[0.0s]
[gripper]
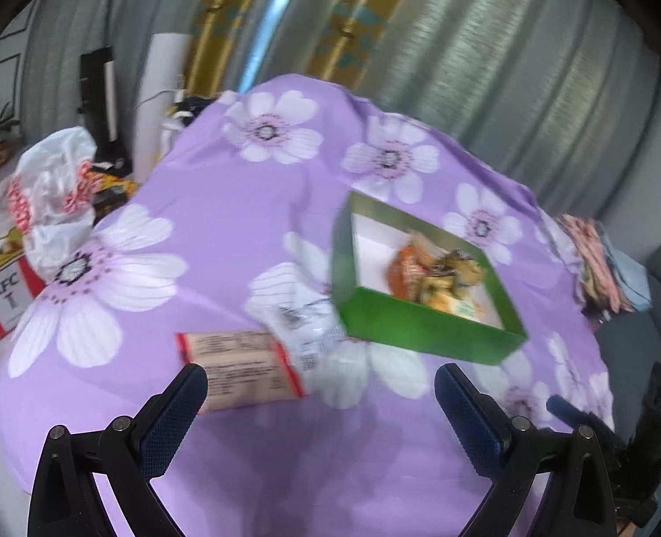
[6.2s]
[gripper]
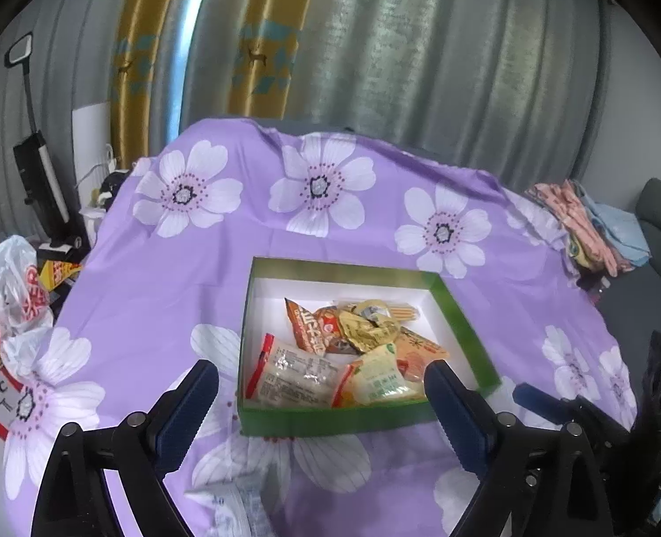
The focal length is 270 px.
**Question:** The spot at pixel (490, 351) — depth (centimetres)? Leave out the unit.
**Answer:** 36.5

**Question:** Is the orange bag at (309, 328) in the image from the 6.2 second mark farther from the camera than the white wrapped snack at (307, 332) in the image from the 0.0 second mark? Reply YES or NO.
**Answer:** YES

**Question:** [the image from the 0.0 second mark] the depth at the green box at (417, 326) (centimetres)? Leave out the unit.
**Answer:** 26.2

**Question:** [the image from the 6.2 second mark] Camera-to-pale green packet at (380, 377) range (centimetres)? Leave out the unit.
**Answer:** 24.9

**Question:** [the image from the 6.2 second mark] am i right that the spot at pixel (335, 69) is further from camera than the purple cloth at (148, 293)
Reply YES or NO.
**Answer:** YES

